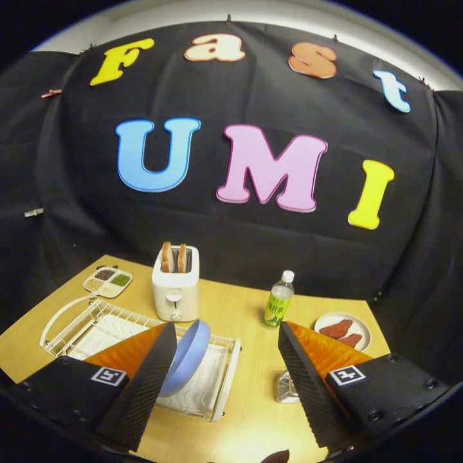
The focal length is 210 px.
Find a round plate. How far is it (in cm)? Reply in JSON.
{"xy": [333, 317], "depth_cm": 59.1}
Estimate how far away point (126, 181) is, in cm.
68.6
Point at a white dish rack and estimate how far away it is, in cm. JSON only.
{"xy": [105, 323], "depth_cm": 45.0}
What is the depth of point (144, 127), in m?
0.60
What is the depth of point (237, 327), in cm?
54.9
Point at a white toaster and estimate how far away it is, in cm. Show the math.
Pixel: (176, 293)
Opposite edges: (152, 283), (198, 283)
Apparent size = 198 − 152 = 46 px
True size ≈ 11.0 cm
Distance from the camera = focal length × true size ÷ apparent size = 210 × 11.0 ÷ 46 = 50.2 cm
